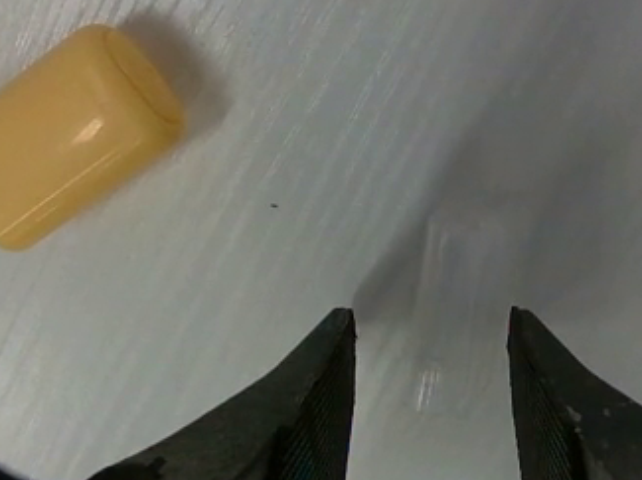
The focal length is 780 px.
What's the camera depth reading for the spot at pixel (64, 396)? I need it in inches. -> About 6.7 in.
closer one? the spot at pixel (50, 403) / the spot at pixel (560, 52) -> The spot at pixel (560, 52).
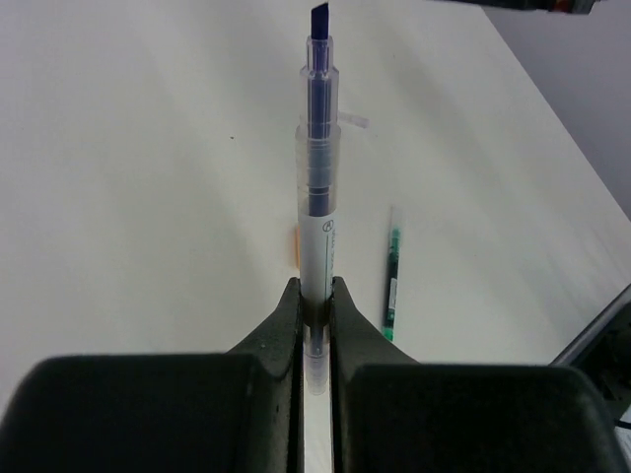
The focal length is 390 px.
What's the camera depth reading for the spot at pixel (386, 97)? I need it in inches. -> About 18.8 in.
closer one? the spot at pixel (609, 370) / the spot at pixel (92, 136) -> The spot at pixel (92, 136).
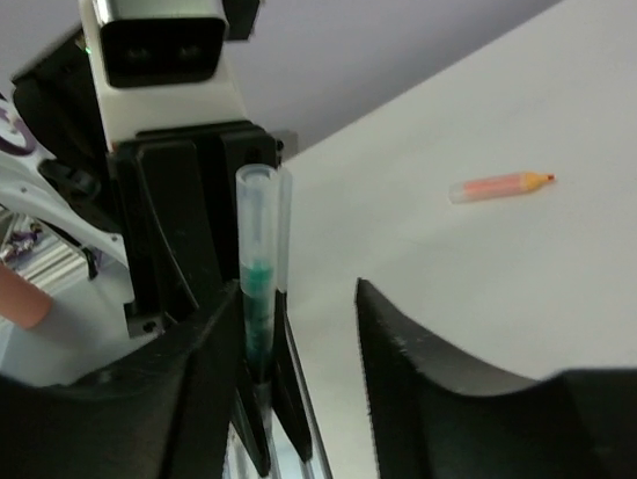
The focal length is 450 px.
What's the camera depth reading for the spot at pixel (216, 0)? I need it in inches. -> About 5.8 in.
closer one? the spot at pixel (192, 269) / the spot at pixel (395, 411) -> The spot at pixel (395, 411).
